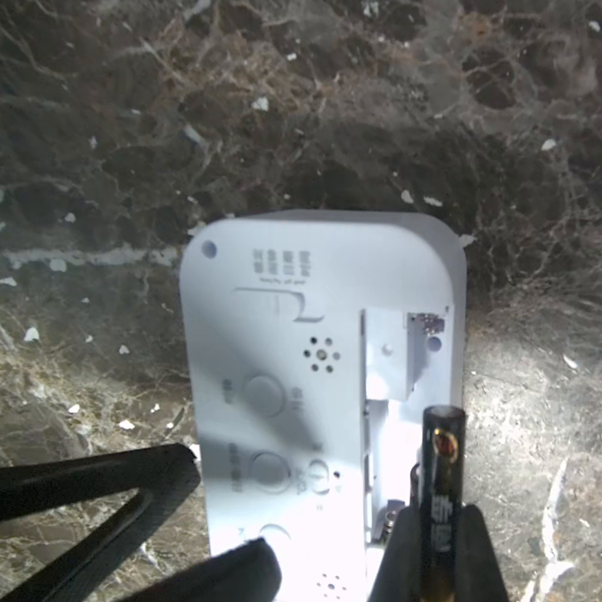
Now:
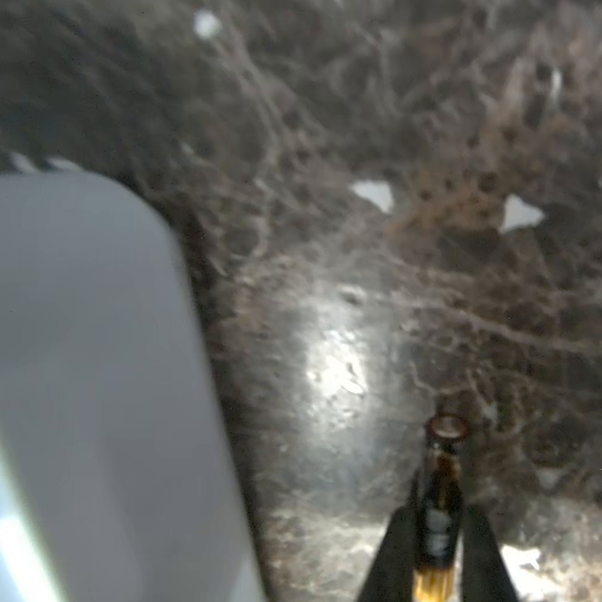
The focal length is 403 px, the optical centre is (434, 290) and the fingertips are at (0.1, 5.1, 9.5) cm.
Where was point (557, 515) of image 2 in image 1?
out of view
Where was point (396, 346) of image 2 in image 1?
out of view
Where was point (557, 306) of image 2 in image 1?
out of view
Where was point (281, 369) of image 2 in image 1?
[528, 344]
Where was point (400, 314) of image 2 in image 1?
out of view
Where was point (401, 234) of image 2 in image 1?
out of view
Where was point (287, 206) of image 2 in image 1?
[564, 248]
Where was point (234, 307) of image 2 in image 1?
[510, 301]
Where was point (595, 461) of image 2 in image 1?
out of view
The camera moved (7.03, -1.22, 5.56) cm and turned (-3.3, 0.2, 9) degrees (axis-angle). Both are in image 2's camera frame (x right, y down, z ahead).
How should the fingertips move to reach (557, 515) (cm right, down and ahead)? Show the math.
Same point in image 1: out of view, so can't triangulate
Depth ≈ 9.5 cm
Right of the camera ≈ 2.9 cm
Down from the camera ≈ 5.0 cm
From the fingertips = (right, down, depth) - fingertips = (2.9, 5.0, 9.5) - (0.1, 5.1, 9.5) = (2.8, -0.1, 0.0) cm
Between the fingers? maybe
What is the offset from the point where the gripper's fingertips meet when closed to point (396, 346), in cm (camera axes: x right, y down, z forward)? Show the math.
Same point in image 1: out of view, so can't triangulate
Depth ≈ 8.7 cm
Right of the camera = (x - centre x) * depth / focal length = (396 - 434) * 8.7 / 403 = -0.8 cm
Down from the camera = (y - centre y) * depth / focal length = (346 - 290) * 8.7 / 403 = 1.2 cm
From the fingertips = (right, down, depth) - fingertips = (-0.8, 1.2, 8.7) - (0.1, 5.1, 9.5) = (-0.9, -3.9, -0.8) cm
Between the fingers? no
